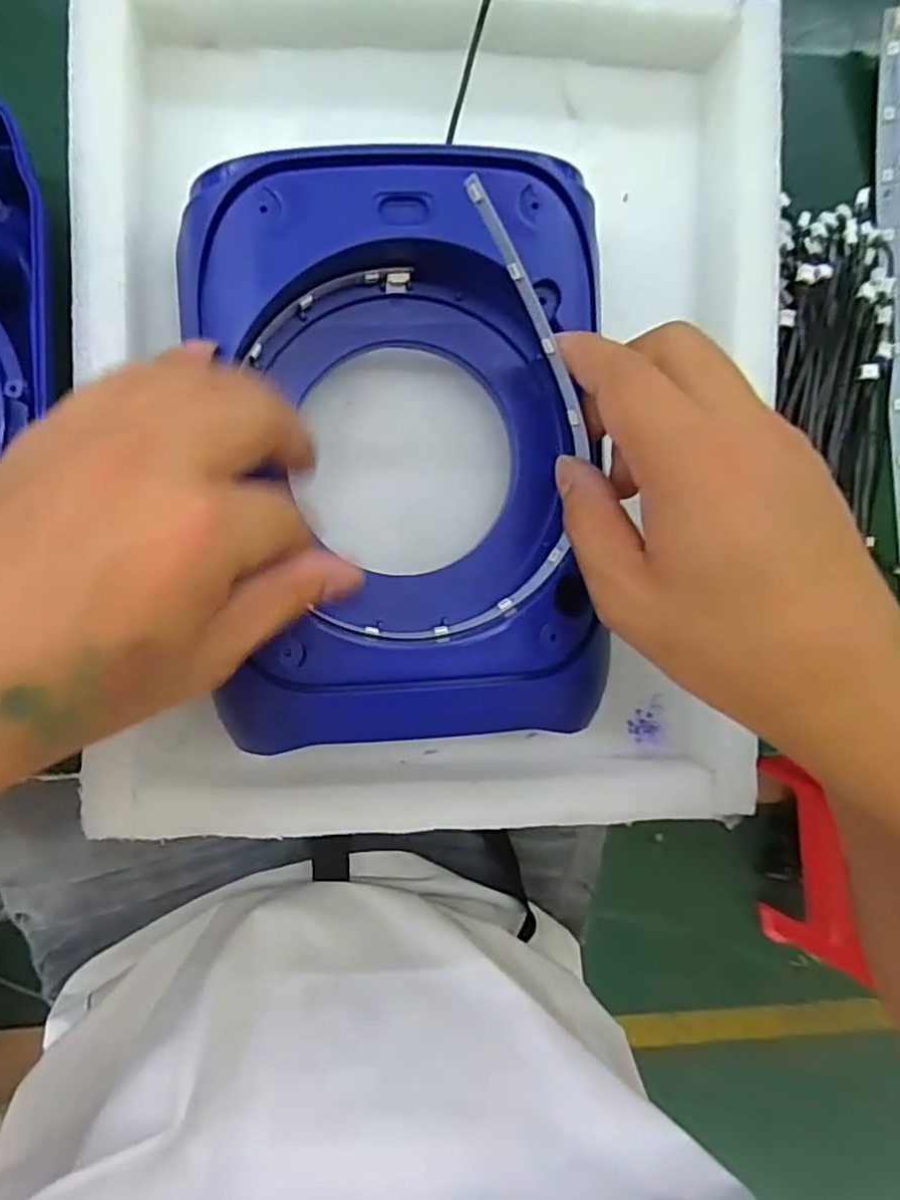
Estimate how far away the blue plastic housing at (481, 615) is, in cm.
26.0
